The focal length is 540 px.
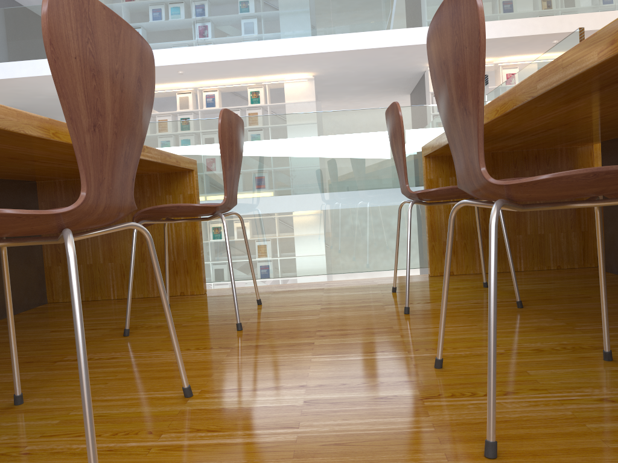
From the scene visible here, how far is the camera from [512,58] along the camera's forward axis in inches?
316

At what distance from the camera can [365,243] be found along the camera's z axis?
8.31ft

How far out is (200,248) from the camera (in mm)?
2386

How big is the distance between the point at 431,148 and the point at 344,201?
0.49m

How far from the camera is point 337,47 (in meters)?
7.01

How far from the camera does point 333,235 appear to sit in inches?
99.5

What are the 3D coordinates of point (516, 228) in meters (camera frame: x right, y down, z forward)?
(0.95, -0.01, 2.45)

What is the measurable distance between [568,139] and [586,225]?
563mm

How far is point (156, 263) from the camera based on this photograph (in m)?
1.03

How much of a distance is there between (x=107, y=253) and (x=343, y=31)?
5607mm

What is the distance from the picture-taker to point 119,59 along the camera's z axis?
837 millimetres

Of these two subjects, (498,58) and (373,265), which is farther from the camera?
(498,58)

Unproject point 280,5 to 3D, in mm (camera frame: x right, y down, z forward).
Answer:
(-374, -3008, 7124)

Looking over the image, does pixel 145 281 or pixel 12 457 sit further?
pixel 145 281

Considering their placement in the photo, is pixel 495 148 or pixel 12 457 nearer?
pixel 12 457

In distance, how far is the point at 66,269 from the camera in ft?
7.96

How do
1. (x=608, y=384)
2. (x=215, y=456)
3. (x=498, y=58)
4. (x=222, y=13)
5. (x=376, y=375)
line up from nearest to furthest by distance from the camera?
(x=215, y=456) → (x=608, y=384) → (x=376, y=375) → (x=222, y=13) → (x=498, y=58)

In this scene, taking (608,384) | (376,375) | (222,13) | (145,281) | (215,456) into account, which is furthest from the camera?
(222,13)

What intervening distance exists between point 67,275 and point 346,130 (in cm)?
144

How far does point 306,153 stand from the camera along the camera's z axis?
2504mm

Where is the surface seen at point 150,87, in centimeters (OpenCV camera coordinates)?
(-30, -27, 101)

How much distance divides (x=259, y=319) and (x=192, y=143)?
1055 mm

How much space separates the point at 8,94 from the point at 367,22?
5.52 m
